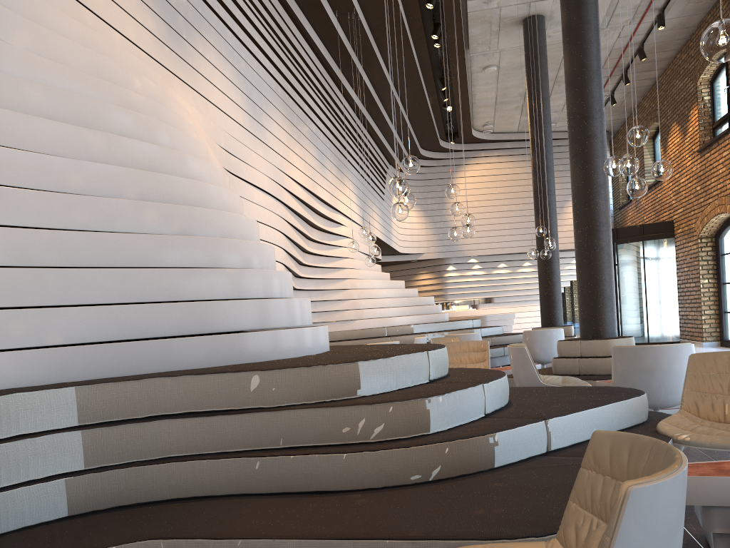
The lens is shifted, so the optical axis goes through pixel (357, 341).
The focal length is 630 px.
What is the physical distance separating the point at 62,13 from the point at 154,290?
163 cm

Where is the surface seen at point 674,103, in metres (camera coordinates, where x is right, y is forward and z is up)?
(6.84, 13.59, 5.15)

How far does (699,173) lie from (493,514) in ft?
41.0

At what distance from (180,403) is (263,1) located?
6.24 meters

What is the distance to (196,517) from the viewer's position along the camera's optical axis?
8.09 feet

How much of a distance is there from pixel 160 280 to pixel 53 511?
48.2 inches

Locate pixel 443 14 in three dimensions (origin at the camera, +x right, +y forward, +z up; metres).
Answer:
(1.44, 10.57, 5.50)

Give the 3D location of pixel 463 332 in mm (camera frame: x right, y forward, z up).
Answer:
(2034, 12141, 191)

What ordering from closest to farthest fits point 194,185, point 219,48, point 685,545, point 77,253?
point 685,545
point 77,253
point 194,185
point 219,48

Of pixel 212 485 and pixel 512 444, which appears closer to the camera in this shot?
pixel 212 485

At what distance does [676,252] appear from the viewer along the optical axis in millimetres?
14123

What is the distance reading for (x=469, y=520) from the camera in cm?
220

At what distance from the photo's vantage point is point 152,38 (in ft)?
14.7

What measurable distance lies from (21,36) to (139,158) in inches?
29.8

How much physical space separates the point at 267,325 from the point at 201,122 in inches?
95.7

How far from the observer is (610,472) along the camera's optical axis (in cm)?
165

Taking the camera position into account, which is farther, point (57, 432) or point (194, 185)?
point (194, 185)

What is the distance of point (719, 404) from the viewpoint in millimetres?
3581

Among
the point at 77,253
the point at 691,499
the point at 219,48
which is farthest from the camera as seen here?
the point at 219,48

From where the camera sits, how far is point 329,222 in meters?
10.1

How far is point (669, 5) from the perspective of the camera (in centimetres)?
1096

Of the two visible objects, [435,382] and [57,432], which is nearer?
[57,432]

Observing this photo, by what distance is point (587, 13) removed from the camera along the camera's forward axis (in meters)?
6.40
